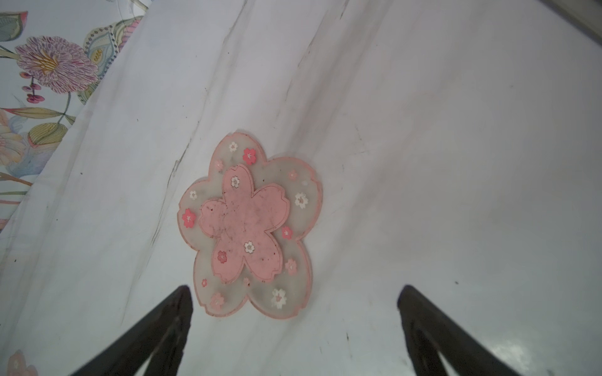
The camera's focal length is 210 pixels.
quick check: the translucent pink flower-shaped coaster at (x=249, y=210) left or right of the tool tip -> left
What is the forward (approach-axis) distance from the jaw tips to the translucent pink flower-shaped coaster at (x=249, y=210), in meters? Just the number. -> 0.094
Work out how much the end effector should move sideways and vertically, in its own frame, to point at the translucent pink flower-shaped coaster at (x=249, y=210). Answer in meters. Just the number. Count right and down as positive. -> -0.036, 0.021
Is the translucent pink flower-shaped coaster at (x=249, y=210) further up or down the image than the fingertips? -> up
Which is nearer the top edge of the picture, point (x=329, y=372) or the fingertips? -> the fingertips
